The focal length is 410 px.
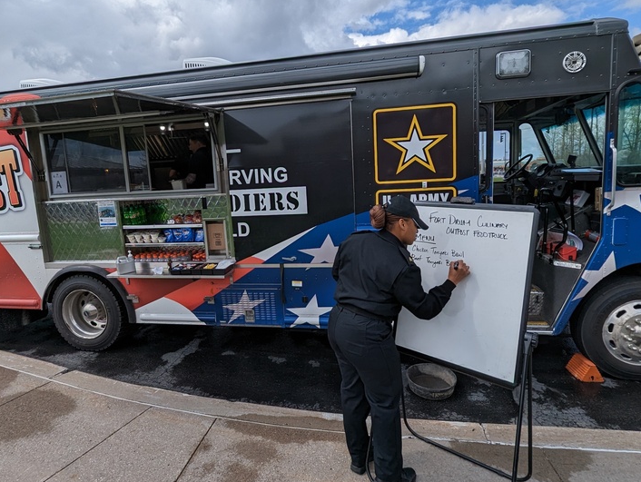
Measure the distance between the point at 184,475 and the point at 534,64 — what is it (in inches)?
162

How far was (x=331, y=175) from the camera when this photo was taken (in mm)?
3876

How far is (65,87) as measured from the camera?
4386mm

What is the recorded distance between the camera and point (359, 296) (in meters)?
2.31

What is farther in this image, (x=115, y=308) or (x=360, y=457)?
(x=115, y=308)

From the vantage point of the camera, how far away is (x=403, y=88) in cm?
367

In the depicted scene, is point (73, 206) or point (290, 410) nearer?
point (290, 410)

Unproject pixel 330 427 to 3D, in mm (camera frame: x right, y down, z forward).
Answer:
(72, 1380, 3141)

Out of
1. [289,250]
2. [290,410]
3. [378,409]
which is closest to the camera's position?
[378,409]

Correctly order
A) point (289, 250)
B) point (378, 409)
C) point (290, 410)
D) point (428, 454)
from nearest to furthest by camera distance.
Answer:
point (378, 409), point (428, 454), point (290, 410), point (289, 250)

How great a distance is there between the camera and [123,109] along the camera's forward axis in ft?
12.5

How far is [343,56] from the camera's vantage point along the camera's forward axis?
12.4ft

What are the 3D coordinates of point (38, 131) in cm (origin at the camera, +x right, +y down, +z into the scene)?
(-311, -122, 437)

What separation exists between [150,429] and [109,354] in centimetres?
202

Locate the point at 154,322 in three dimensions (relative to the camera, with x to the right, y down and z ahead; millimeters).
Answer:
(-1831, 892, 4521)

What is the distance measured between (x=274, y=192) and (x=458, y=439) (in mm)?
2539

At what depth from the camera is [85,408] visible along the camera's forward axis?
343 cm

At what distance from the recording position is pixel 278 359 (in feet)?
15.0

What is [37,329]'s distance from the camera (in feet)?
18.5

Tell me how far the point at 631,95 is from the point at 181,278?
4.43 m

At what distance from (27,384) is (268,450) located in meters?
2.56

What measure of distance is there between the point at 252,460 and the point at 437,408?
1615mm

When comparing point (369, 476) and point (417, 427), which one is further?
point (417, 427)
